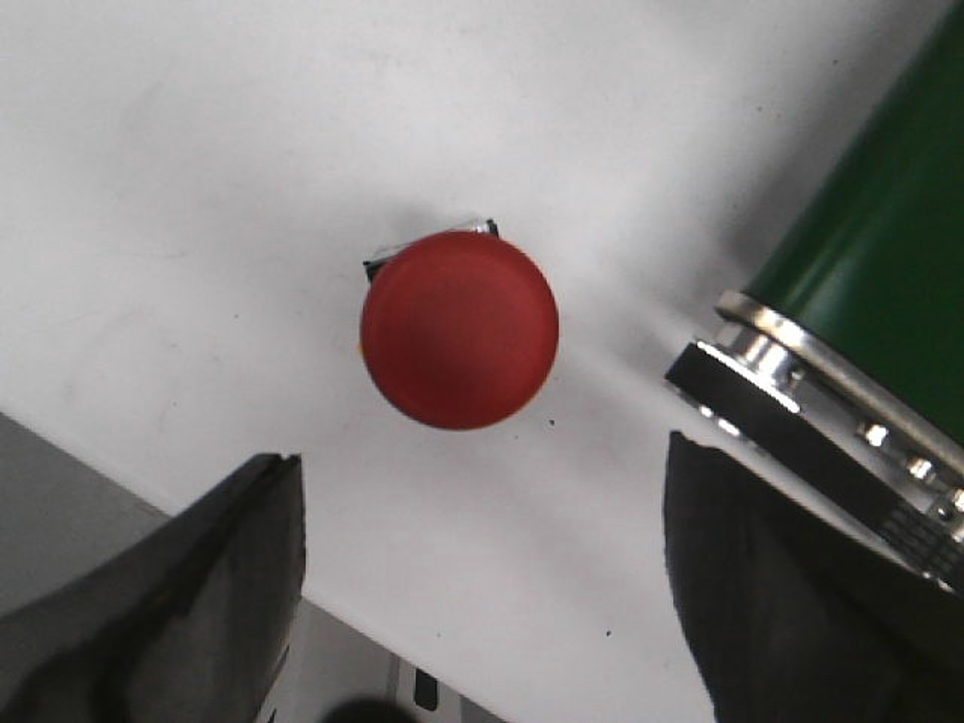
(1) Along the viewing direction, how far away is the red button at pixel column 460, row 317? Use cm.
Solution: ~14.0 centimetres
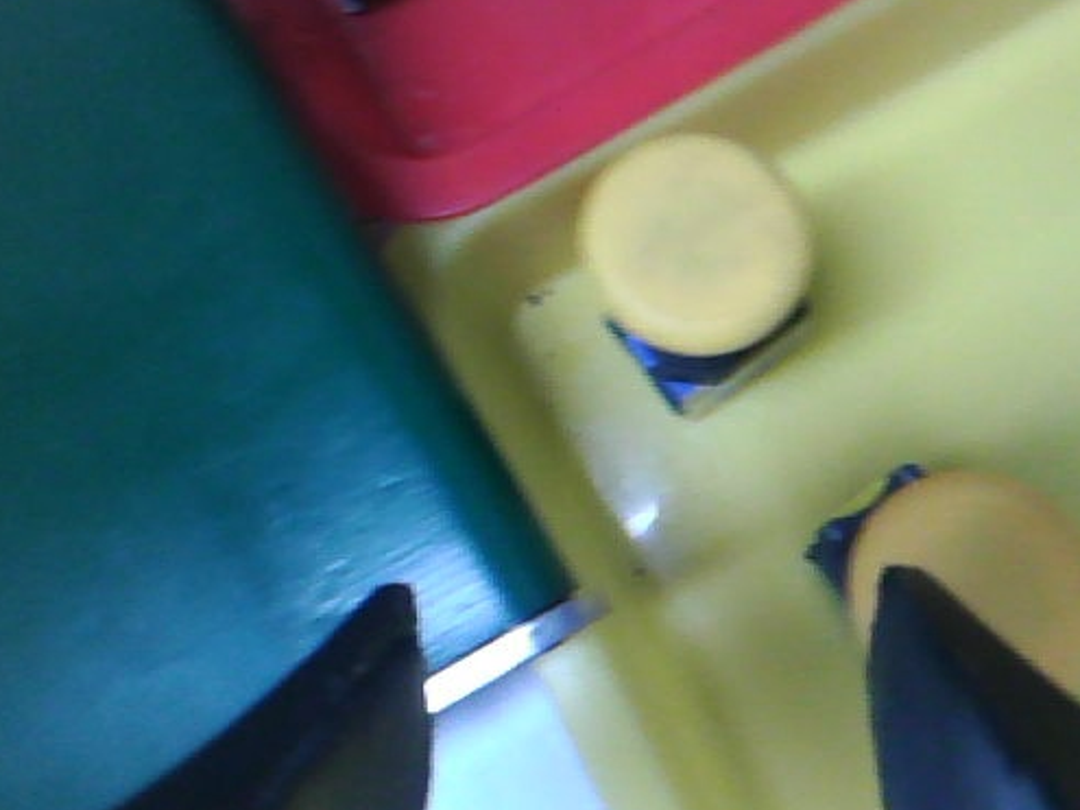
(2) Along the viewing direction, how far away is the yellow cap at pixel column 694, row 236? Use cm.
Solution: ~17.9 centimetres
